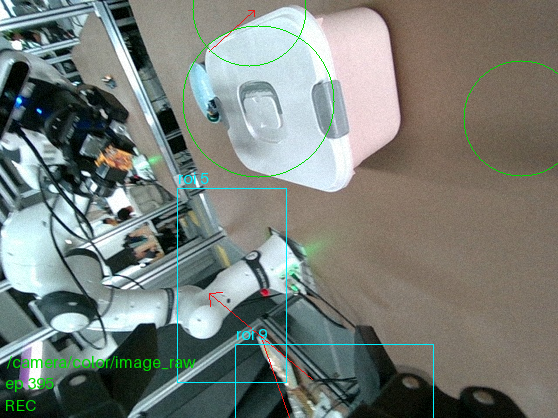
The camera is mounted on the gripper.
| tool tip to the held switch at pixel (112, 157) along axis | 0.297 m |
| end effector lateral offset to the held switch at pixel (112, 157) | left by 0.211 m |
